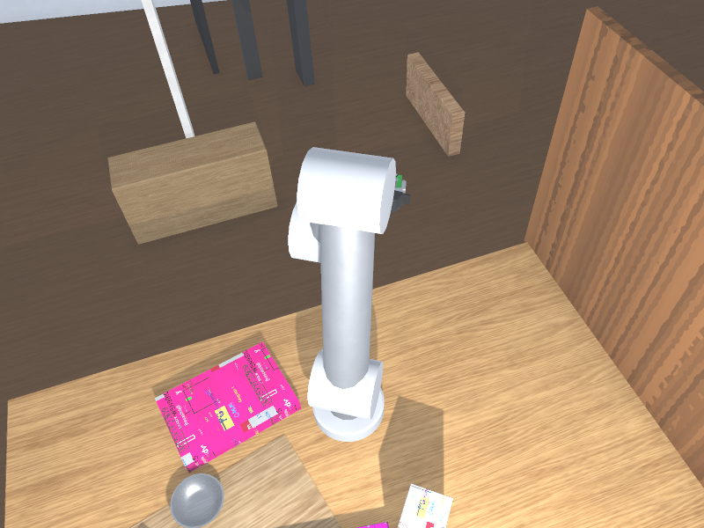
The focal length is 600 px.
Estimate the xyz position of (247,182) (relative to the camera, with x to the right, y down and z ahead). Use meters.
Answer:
(-0.413, -0.323, 2.380)

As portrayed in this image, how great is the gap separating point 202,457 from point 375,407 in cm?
31.4

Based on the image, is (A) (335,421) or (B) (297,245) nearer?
(B) (297,245)

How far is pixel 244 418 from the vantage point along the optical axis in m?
1.093

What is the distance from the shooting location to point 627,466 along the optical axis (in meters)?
1.036

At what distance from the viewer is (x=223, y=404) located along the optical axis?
111.2cm

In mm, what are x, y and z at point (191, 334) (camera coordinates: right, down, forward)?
(-574, 253, 2147)

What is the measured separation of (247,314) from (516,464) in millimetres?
1335

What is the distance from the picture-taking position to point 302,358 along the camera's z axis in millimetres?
1199

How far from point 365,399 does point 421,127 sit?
2052 mm

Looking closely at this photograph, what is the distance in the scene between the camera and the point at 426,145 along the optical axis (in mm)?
2742

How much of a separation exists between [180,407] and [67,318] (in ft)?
4.357

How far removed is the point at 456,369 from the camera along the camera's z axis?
46.03 inches

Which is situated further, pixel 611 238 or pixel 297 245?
pixel 611 238

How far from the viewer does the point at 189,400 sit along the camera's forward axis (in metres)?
1.120

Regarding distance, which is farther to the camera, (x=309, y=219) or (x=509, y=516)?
(x=509, y=516)

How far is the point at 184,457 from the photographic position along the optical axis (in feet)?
3.450
